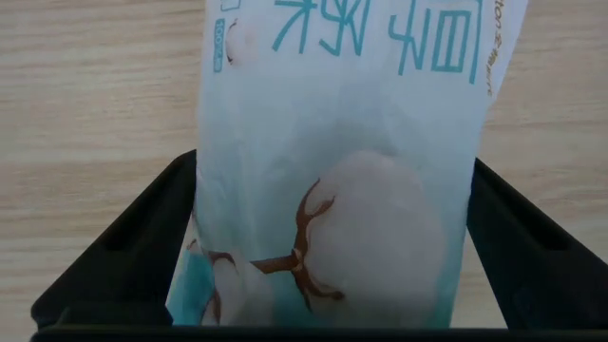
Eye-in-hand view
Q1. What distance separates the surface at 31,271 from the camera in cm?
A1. 16.7cm

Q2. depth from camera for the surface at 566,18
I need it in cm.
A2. 14.9cm

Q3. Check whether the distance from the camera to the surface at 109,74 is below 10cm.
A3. Nope

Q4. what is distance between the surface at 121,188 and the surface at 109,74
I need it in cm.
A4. 5.9cm

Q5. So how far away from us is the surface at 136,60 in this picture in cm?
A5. 15.8cm

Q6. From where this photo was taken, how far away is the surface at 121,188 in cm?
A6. 16.2cm

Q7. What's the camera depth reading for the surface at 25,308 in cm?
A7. 16.8cm

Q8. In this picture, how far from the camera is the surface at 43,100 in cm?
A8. 16.1cm

